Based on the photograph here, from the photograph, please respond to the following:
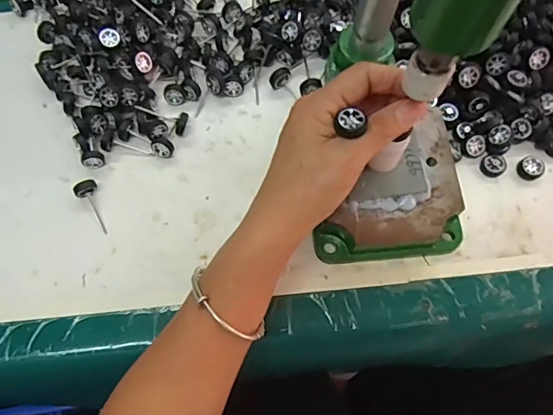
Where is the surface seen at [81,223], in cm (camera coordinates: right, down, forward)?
(-16.8, 1.5, 39.6)

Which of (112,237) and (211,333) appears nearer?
(211,333)

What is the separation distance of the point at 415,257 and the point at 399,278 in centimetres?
2.4

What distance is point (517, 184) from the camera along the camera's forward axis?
426mm

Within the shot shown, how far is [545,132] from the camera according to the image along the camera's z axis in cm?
42.7

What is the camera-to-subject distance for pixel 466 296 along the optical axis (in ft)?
1.268

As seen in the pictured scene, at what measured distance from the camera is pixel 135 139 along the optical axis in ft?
1.397

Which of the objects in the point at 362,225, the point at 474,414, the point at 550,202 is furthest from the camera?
the point at 474,414

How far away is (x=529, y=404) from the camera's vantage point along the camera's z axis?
0.665 m

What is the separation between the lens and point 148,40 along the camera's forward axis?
446 mm

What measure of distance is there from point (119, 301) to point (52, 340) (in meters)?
0.062

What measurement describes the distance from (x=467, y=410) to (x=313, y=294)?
0.486 metres

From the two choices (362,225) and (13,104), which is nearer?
(362,225)

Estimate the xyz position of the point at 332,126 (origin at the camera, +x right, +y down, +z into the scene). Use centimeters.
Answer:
(3.3, -4.8, 30.8)

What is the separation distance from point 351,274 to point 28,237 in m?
0.275

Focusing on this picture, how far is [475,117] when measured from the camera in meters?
0.435

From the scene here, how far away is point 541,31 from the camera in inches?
17.85

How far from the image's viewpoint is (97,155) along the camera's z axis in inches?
16.25

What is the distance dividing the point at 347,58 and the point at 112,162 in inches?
8.67

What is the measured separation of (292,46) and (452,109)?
15.0cm

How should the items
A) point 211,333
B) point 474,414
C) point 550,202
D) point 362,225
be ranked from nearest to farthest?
point 211,333 < point 362,225 < point 550,202 < point 474,414

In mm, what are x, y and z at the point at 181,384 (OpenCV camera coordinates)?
(-61, 115, 292)

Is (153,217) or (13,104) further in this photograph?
(13,104)
